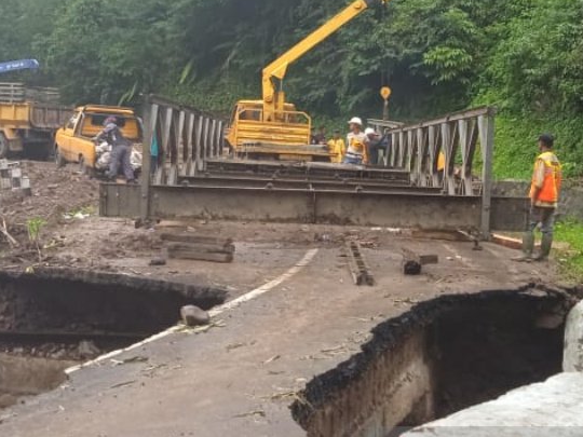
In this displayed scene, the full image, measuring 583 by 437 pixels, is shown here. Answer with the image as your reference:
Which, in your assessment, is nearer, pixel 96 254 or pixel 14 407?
pixel 14 407

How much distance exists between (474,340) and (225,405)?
3.91 meters

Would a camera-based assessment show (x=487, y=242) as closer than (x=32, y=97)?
Yes

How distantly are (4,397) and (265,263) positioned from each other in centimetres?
277

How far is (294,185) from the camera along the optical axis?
10.0m

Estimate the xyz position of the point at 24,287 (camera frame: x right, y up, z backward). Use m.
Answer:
(-2.72, -0.71, -7.63)

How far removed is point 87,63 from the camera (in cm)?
3481

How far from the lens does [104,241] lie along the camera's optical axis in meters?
8.53

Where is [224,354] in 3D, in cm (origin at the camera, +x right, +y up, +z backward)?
(-42, -83, -470)

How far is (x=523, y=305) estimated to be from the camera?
6.79 metres

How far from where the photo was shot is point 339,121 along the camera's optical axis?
2704 centimetres

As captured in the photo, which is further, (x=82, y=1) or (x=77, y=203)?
(x=82, y=1)

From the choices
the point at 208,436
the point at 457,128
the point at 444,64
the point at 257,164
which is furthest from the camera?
the point at 444,64

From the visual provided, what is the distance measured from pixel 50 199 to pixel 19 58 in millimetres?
28424

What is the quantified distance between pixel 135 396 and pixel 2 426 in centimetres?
68

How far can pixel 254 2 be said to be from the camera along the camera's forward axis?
30757mm

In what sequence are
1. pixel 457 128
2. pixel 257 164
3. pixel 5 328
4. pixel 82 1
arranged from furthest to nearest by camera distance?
1. pixel 82 1
2. pixel 257 164
3. pixel 457 128
4. pixel 5 328

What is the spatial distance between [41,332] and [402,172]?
6.31 metres

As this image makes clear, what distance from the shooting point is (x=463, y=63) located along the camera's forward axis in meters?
22.2

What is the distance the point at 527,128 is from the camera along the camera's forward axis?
17.9 m

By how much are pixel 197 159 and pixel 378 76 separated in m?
14.3

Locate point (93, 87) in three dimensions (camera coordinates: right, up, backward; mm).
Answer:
(-9239, 6095, -34927)

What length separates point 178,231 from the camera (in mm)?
9296
